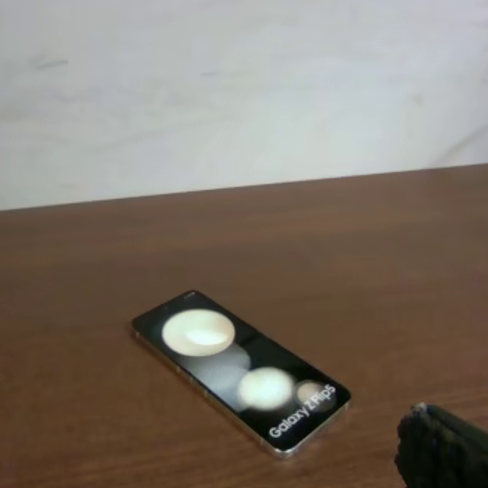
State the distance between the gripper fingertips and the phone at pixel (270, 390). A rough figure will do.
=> 24 centimeters
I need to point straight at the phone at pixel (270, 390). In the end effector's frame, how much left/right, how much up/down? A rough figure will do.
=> right 6 centimeters, down 15 centimeters
